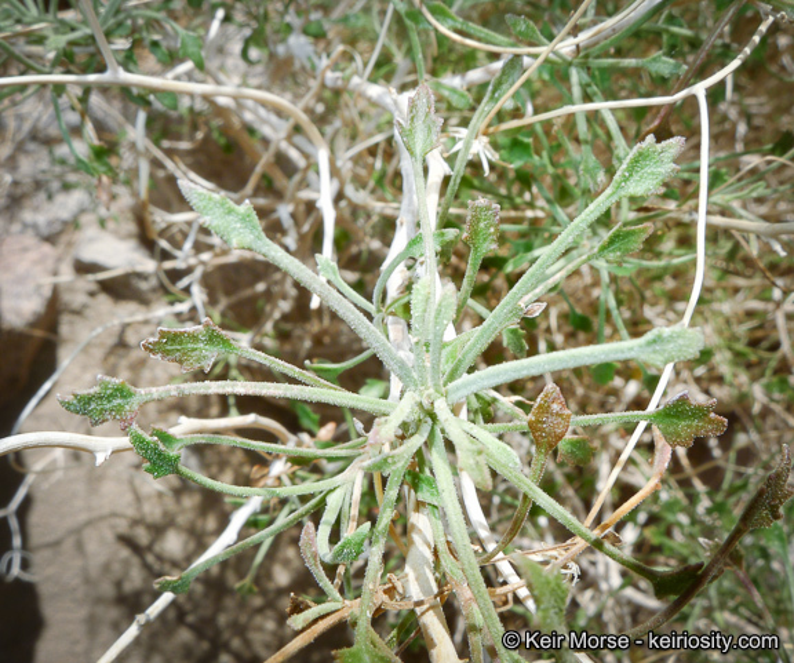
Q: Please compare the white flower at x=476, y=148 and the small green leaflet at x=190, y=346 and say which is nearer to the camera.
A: The small green leaflet is closer to the camera.
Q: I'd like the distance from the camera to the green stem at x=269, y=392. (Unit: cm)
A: I'd estimate 7.4 cm.
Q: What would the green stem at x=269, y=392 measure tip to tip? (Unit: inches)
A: 1.0 in.
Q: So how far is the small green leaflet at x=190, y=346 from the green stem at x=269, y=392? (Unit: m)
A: My estimate is 0.010 m.
